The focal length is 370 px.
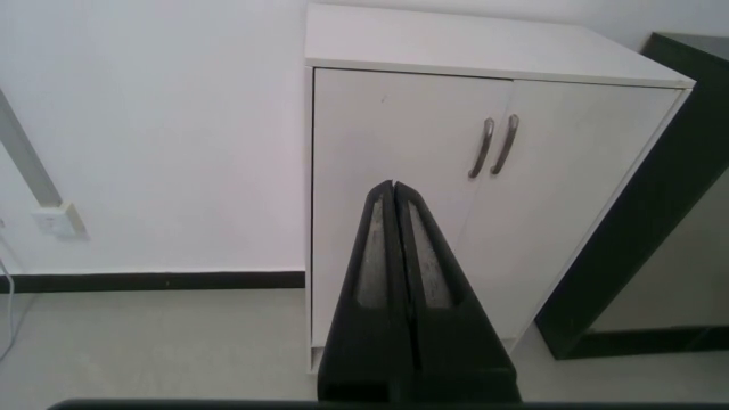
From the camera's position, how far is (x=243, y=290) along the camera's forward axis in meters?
1.179

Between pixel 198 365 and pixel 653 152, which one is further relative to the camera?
pixel 198 365

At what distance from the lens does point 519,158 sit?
23.54 inches

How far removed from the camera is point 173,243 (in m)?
1.047

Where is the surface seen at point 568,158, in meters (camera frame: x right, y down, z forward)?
(0.340, -0.083, 0.612)

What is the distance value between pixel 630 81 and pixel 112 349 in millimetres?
1307

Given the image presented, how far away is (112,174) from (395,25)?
740 millimetres

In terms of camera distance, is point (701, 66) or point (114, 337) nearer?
point (701, 66)

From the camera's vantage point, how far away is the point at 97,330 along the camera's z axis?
1.047 meters

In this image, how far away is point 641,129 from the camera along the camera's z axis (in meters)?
0.594

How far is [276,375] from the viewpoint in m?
1.013

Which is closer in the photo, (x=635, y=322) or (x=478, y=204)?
(x=478, y=204)

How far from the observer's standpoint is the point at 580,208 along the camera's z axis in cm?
69.6

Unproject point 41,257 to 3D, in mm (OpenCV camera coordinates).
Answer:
(-896, 136, 1036)

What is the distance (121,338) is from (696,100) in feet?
4.829

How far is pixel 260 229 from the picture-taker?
104.7 cm

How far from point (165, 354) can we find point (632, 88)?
3.939ft
